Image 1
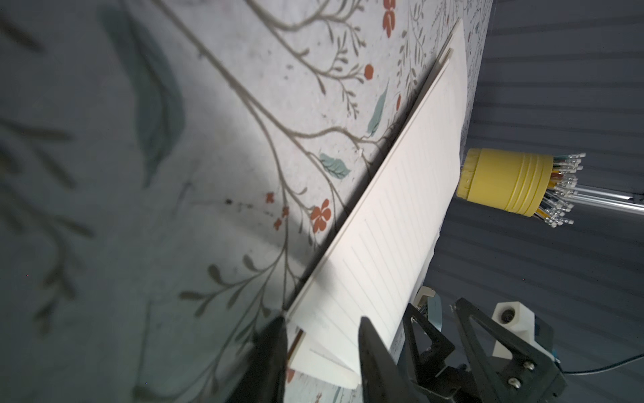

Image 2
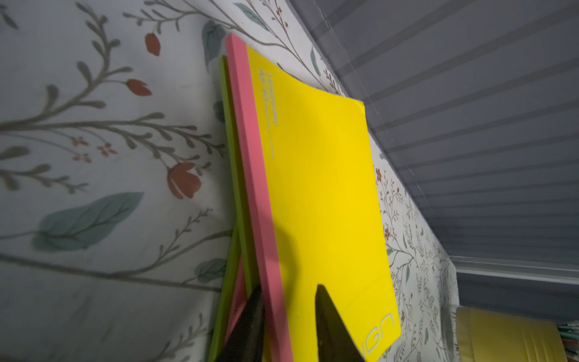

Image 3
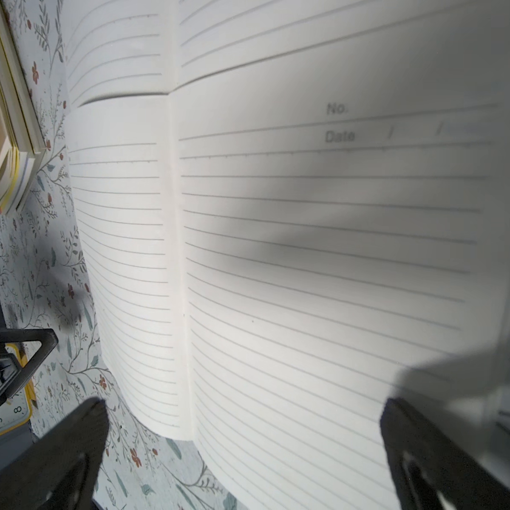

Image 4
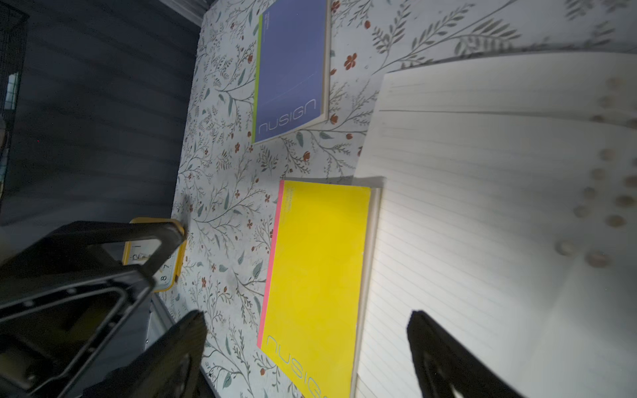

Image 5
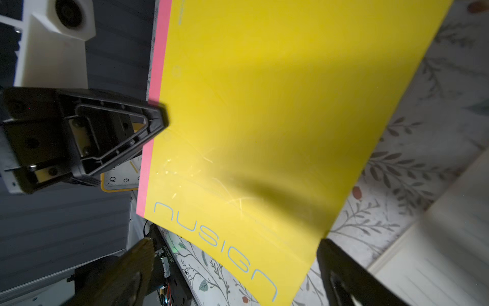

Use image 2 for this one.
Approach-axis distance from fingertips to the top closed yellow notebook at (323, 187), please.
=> 2.4 inches
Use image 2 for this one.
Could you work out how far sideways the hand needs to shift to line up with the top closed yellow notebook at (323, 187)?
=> right 0.9 inches
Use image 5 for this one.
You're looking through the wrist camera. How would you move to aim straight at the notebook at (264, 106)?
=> right 0.6 inches / up 2.5 inches
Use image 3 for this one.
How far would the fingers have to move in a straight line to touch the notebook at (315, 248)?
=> 2.4 inches
